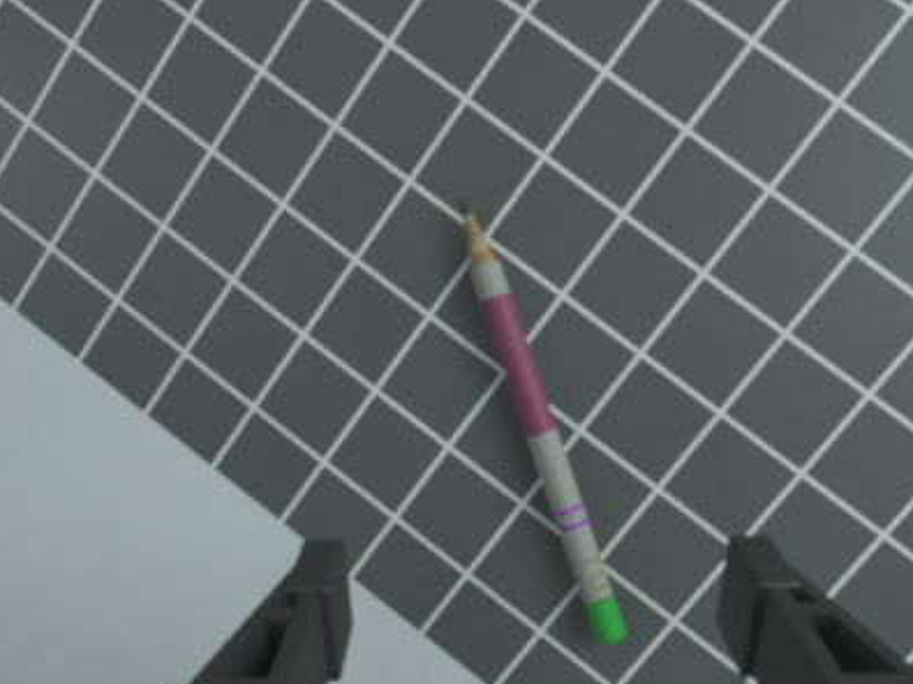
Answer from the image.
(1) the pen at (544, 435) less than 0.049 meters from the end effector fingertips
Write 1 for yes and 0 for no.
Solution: 0
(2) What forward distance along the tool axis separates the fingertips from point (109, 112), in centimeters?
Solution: 11.6 centimeters.
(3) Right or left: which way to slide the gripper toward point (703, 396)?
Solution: Right.
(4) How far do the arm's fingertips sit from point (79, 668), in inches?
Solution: 6.8 inches.
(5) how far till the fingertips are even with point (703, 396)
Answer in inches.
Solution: 2.6 inches.
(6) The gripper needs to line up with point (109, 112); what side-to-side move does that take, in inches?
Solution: Left: 4.7 inches.
